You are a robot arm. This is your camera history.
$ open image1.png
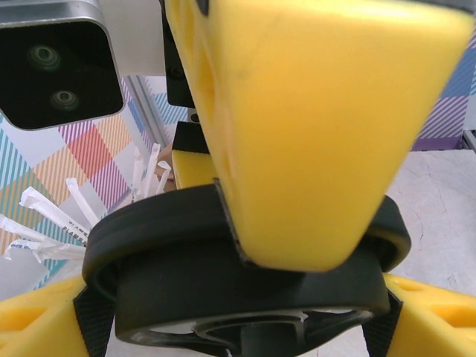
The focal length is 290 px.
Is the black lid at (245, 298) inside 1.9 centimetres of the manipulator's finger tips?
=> No.
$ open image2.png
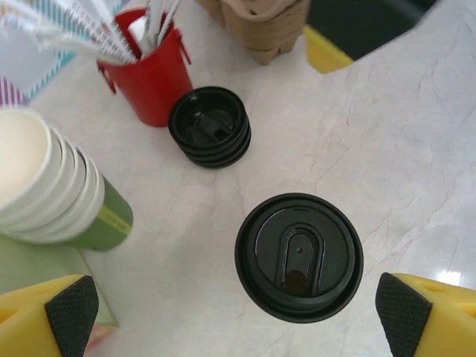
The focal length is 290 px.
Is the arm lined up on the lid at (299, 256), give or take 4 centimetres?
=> No.
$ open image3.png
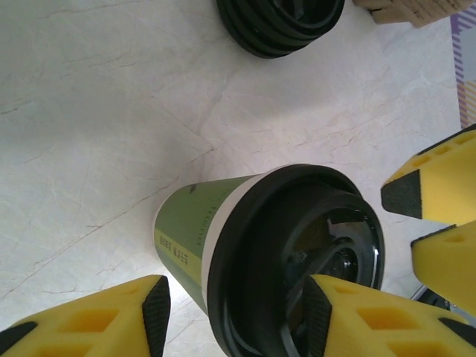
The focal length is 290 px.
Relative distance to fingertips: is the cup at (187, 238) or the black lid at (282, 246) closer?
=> black lid
